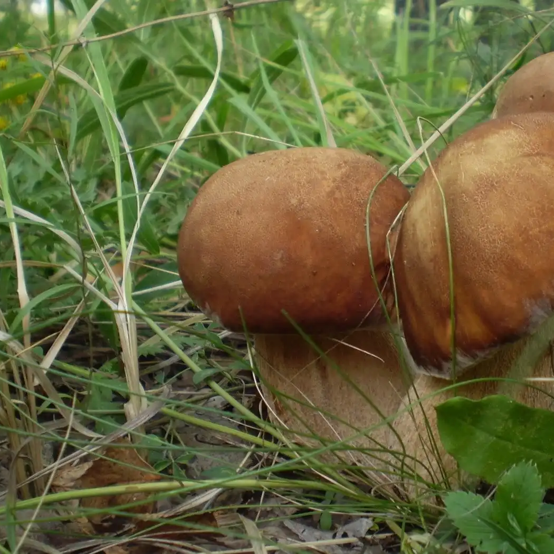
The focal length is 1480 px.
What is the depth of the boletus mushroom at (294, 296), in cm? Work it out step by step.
Opposite edges: (304, 146), (304, 444)
Real size ≈ 11.4 cm
Apparent size = 444 − 146 = 298 px
Depth = focal length × real size ÷ apparent size = 1480 × 11.4 ÷ 298 = 56.6 cm
